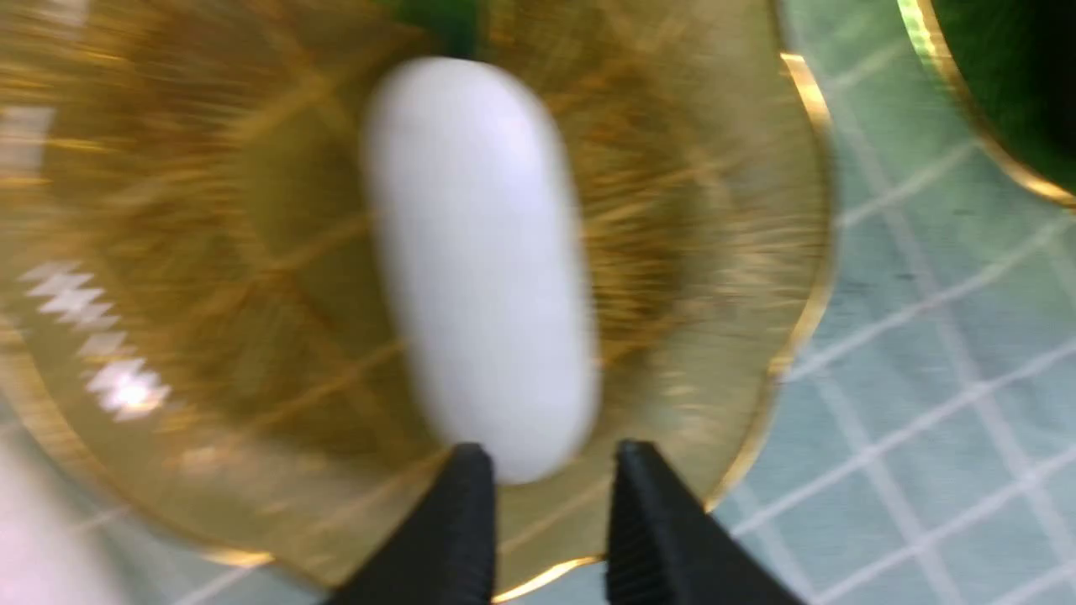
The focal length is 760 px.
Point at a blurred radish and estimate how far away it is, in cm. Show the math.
Location: (484, 260)
Opposite edges: (442, 57), (530, 482)
Apparent span = √((530 − 442)² + (482 − 57)²) = 434 px
Physical span ≈ 12.5 cm
Depth = focal length × physical span / apparent span = 760 × 12.5 / 434 = 21.9 cm
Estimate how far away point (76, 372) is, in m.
0.221
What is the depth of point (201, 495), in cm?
23.1
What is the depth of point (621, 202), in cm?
25.2
